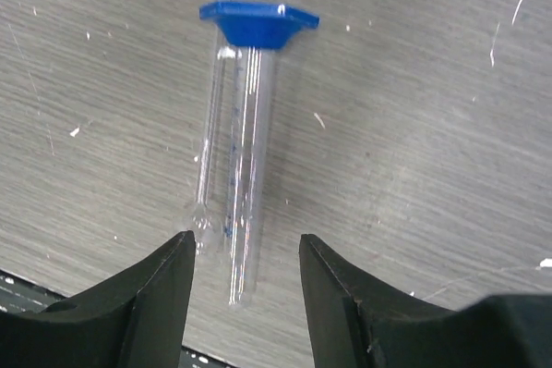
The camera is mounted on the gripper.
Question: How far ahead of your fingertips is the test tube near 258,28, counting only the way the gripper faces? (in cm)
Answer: 7.9

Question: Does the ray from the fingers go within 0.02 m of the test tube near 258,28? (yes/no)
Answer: no

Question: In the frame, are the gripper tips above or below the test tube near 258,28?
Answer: below

